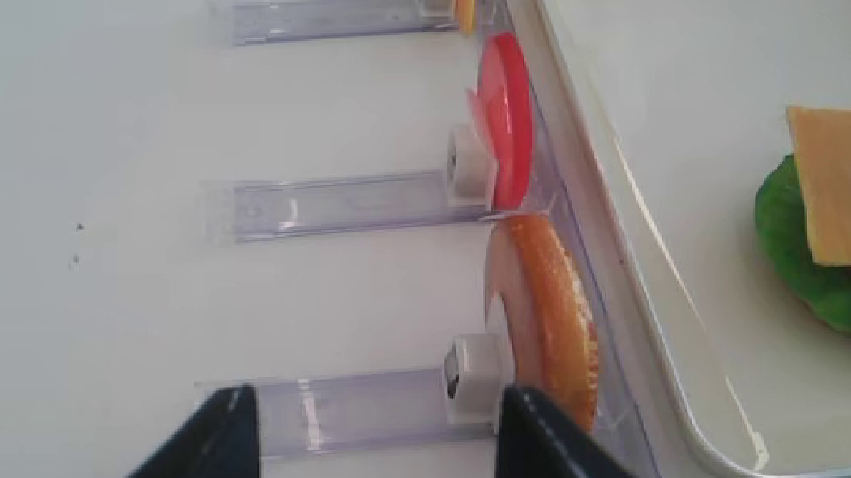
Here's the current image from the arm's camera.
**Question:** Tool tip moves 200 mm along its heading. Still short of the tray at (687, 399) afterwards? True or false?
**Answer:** false

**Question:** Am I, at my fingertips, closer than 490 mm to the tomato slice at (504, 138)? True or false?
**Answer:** true

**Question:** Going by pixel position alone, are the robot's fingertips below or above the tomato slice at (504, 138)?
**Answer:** below

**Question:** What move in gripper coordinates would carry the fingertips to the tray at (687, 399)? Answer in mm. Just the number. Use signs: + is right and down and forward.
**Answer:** +128, +105, +166

